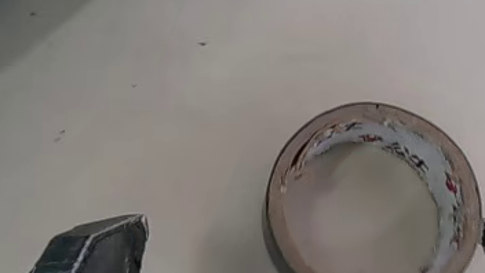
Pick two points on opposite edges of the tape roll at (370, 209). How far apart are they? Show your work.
Physical span: about 5.3 cm
Endpoints: (263, 209), (480, 209)
Span in pixels = 480 - 263 = 217 px
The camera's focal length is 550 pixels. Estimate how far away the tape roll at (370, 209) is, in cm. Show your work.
Depth = focal length * physical span / span in pixels = 550 * 5.3 / 217 = 13.4 cm
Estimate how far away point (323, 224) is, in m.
0.143
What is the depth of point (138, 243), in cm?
10.3
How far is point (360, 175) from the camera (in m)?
0.147
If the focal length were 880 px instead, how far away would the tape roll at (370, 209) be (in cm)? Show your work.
Depth = focal length * physical span / span in pixels = 880 * 5.3 / 217 = 21.5 cm
